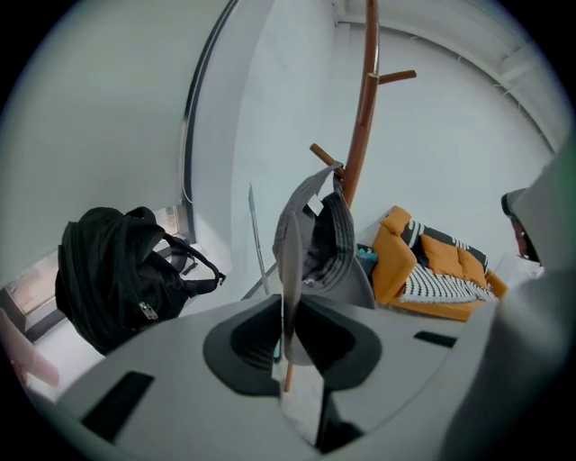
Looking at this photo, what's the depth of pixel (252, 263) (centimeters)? 65.9
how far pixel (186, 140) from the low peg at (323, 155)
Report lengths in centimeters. 47.7
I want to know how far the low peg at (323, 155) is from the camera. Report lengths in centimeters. 23.1
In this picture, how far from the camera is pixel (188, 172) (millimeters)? 418
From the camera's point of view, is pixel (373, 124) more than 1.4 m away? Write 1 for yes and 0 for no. 0
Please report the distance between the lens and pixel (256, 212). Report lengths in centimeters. 54.3
